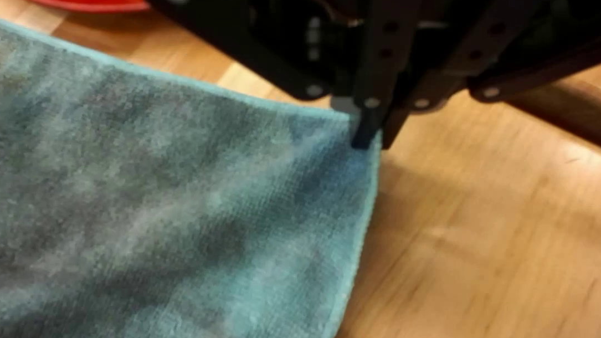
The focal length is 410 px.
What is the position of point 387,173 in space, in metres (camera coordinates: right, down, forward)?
(0.038, 0.002, 0.178)

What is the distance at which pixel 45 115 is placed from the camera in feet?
0.625

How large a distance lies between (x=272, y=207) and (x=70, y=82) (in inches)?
4.68

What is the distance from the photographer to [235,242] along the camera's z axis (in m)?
0.166

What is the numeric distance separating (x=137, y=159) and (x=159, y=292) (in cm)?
6.1

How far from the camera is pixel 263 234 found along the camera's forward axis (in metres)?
0.168

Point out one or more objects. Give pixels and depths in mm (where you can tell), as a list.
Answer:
- towel (152, 203): 174 mm
- table (484, 242)

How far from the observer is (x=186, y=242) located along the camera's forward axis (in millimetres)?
163

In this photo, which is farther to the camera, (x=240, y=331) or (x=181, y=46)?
(x=181, y=46)

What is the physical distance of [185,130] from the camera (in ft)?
0.605

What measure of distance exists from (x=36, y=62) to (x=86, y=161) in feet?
0.207

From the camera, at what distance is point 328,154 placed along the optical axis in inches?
6.78

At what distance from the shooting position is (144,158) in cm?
18.2

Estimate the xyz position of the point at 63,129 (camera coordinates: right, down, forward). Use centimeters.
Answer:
(-11.1, -1.8, 18.8)

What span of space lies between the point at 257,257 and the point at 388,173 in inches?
2.61

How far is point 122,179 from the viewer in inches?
7.07
